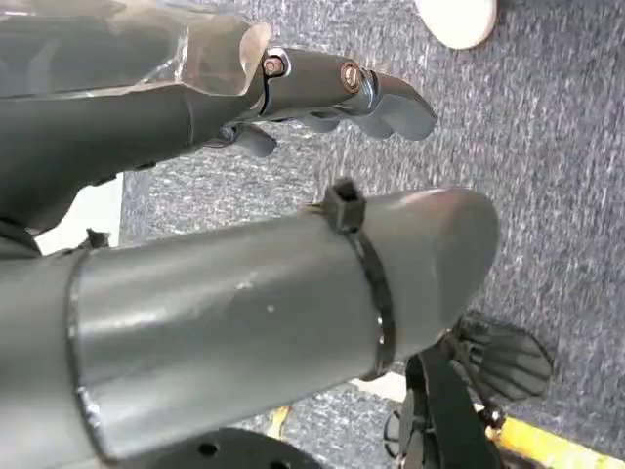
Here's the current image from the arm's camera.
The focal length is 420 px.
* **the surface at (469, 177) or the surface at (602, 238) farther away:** The surface at (469, 177).
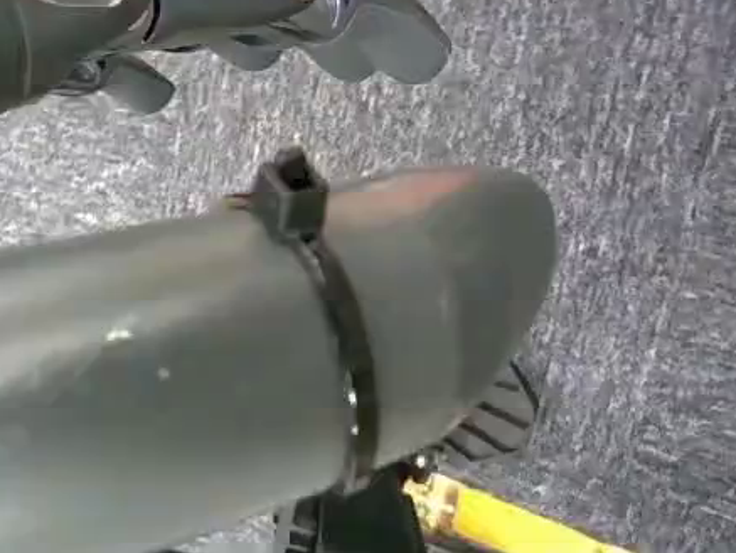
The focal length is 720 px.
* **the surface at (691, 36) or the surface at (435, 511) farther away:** The surface at (435, 511).
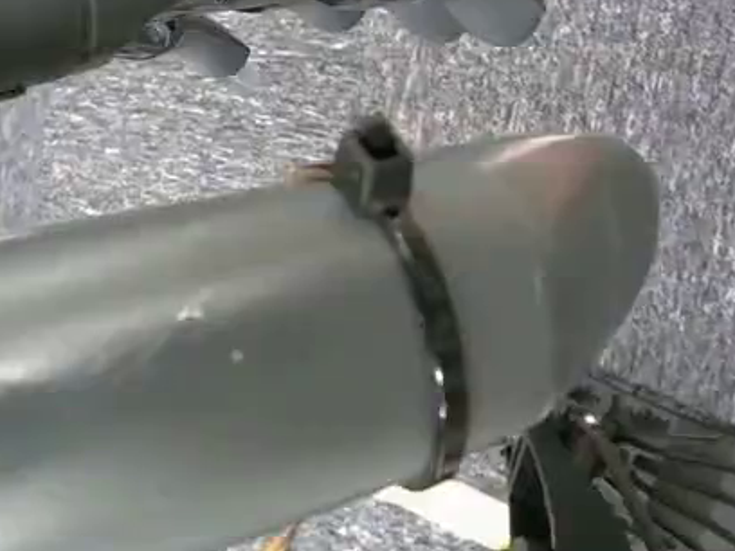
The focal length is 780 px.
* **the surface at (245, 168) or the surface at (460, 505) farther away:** The surface at (245, 168).
